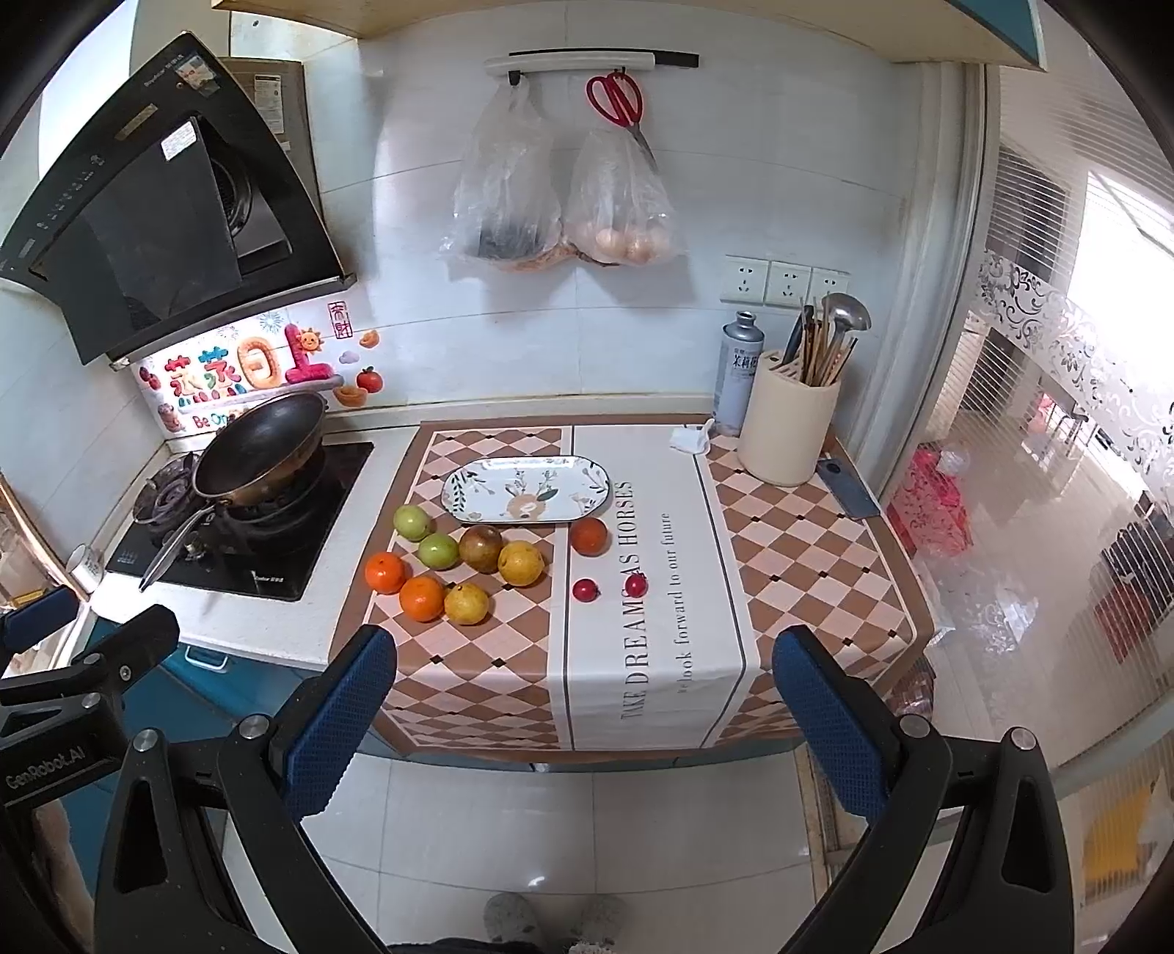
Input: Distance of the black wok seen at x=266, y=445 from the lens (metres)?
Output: 0.758 m.
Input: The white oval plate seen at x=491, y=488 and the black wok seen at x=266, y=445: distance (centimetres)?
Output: 50.2 cm.
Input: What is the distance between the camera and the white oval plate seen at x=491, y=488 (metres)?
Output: 0.755 m.
